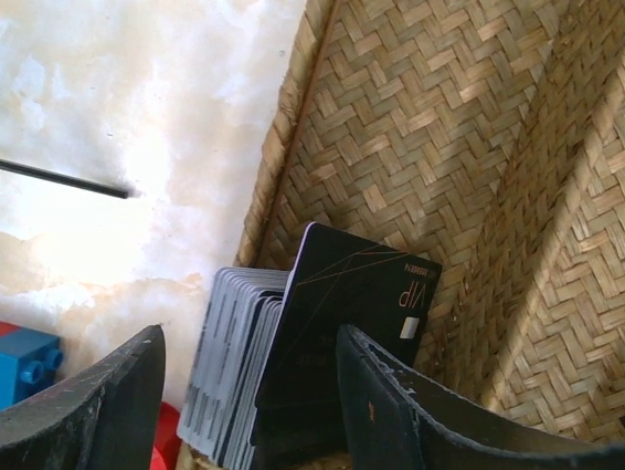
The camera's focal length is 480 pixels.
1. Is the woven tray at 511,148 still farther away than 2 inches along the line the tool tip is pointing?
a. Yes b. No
a.
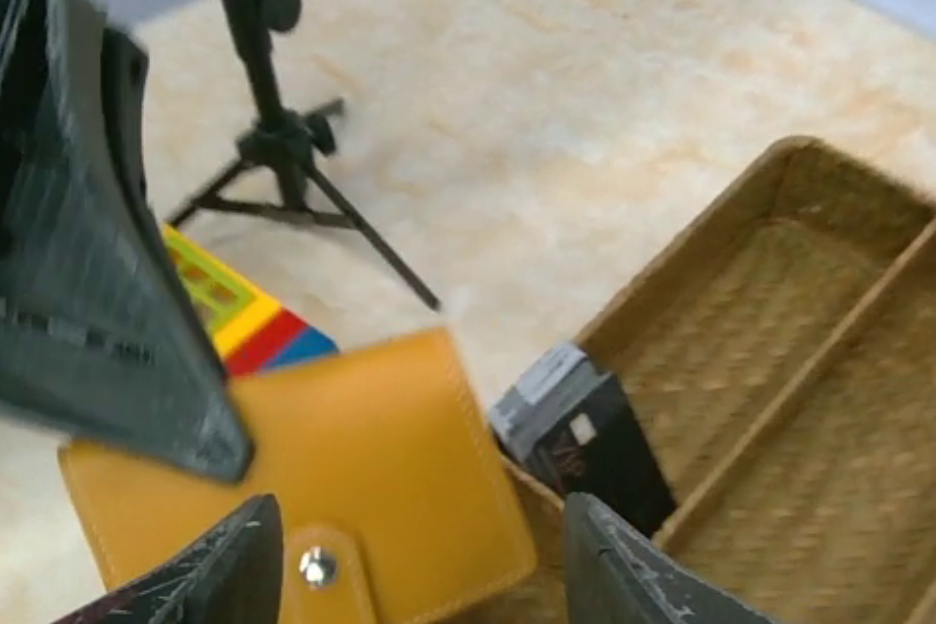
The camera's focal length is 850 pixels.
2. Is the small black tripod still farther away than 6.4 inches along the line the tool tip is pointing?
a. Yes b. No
a.
